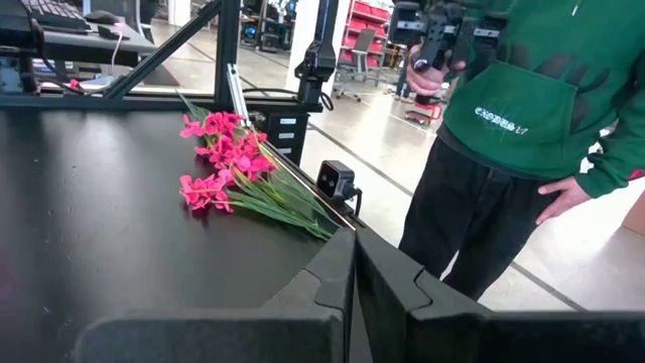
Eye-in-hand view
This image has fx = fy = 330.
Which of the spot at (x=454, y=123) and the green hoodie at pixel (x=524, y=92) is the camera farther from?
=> The more distant is the spot at (x=454, y=123).
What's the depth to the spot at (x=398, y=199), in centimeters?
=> Somewhere near 262.6 centimeters.
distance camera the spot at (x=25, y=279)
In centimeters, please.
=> I'd estimate 26.5 centimeters.
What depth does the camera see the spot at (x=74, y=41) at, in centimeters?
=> Close to 87.7 centimeters.
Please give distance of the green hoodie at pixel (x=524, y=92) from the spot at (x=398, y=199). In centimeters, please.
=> They're about 200.3 centimeters apart.
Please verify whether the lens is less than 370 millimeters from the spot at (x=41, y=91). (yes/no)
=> no
